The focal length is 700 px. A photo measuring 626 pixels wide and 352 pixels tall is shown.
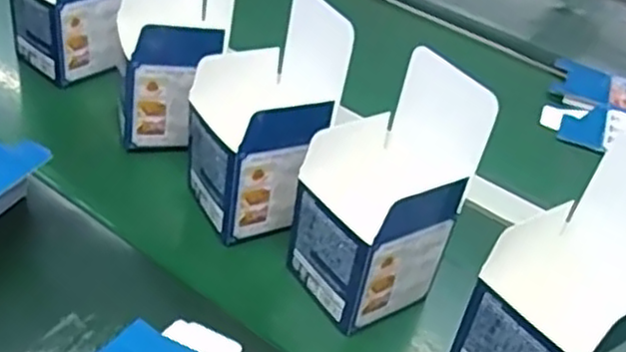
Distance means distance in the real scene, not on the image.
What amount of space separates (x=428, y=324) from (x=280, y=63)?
0.797ft

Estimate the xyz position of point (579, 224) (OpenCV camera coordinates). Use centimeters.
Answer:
(17.2, 3.2, 45.5)

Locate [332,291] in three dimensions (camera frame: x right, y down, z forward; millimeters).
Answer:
(14, 84, 509)

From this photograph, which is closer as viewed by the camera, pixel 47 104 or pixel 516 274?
pixel 516 274

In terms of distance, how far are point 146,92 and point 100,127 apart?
112 millimetres

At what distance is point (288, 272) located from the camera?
1.839 ft

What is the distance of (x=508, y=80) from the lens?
2.582 feet

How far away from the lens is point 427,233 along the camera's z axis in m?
0.48

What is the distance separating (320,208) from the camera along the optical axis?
49.0cm

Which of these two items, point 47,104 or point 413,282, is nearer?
point 413,282

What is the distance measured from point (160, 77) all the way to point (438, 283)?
0.28 m

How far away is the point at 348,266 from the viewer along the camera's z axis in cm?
48.6

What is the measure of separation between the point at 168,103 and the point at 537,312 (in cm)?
34.7

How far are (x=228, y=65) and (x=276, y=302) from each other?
0.19 meters

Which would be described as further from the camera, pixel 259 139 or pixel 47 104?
pixel 47 104

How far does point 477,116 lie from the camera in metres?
0.45

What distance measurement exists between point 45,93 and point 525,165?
480 mm

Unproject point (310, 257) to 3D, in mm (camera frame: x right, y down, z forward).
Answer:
(-2, 60, 519)

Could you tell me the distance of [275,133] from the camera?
514mm

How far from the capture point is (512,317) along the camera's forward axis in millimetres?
439

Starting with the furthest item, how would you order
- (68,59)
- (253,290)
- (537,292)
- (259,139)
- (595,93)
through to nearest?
(595,93)
(68,59)
(253,290)
(259,139)
(537,292)

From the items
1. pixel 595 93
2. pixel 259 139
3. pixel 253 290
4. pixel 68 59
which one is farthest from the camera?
pixel 595 93

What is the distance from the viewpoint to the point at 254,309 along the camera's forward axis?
0.56 m
